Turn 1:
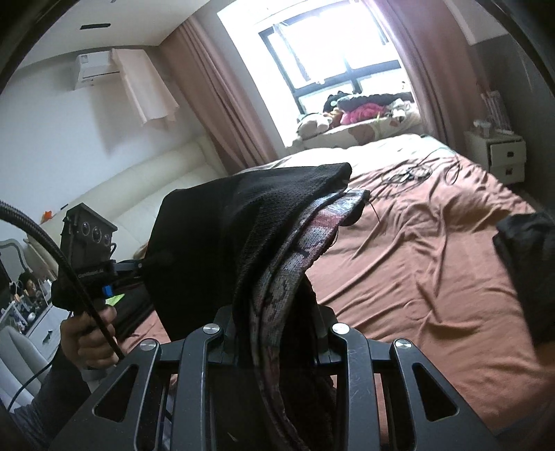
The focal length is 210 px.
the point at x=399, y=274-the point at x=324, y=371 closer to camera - The point at x=324, y=371
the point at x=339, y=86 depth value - 194.7 centimeters
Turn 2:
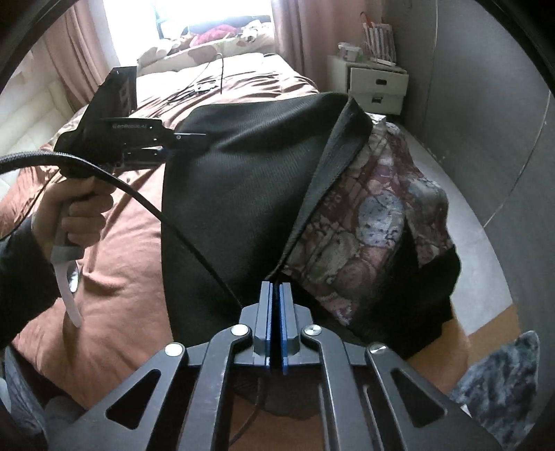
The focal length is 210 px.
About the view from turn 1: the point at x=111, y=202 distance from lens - 111.0 centimeters
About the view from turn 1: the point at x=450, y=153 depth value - 72.0 centimeters
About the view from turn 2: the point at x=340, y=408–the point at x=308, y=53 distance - 182.3 centimeters
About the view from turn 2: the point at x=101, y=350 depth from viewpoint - 14.9 centimeters
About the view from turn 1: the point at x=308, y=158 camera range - 130.4 centimeters
